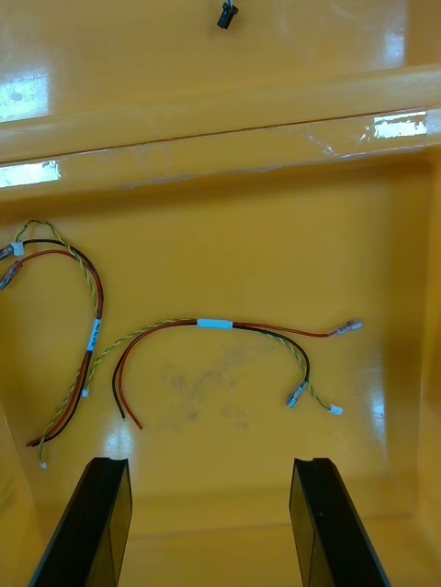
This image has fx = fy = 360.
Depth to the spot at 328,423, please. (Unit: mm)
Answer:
261
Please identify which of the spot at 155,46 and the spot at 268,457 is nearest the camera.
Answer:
spot at 155,46
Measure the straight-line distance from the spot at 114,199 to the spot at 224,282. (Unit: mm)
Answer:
84
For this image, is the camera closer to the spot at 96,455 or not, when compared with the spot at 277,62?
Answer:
no
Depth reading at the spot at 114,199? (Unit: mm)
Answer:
216
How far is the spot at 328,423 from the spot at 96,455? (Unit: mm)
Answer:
174
